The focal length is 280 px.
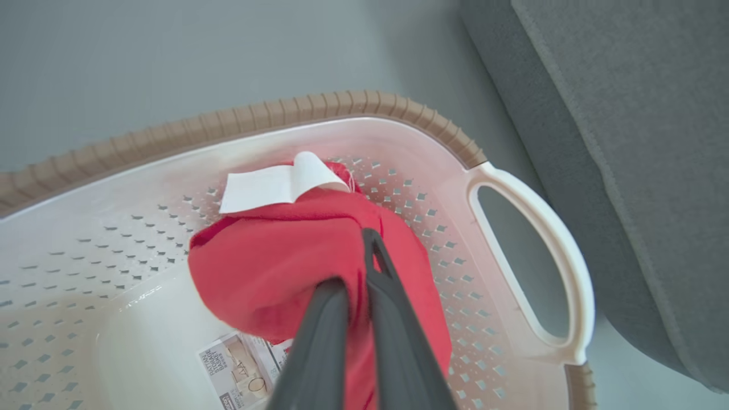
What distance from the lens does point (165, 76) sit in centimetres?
29.8

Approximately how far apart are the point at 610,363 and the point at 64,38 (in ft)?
2.606

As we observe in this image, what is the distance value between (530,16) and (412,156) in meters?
0.215

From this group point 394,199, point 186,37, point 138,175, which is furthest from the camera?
point 186,37

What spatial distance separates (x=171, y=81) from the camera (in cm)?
29.9

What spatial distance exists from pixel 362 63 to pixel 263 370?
1.259 feet

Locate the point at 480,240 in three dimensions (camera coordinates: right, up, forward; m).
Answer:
(0.071, -0.014, 0.169)

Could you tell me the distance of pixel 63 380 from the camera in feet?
0.582

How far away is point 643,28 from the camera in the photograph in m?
0.187

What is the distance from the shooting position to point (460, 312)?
0.204m

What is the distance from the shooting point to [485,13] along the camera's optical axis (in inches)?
11.84

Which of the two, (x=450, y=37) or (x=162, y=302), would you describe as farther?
(x=450, y=37)

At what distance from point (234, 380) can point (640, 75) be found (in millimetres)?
415

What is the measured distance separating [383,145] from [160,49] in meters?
0.309

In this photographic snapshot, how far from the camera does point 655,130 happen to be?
7.93 inches

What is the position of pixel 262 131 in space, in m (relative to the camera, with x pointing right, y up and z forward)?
(-0.052, 0.043, 0.141)

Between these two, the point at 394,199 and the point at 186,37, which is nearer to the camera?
the point at 394,199

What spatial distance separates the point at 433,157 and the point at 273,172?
0.093 m

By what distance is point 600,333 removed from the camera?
0.375 metres

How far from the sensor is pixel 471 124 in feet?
1.326

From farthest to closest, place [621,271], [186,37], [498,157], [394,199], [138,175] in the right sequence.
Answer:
[498,157]
[186,37]
[621,271]
[394,199]
[138,175]

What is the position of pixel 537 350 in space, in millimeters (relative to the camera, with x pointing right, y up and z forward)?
(101, -79, 159)
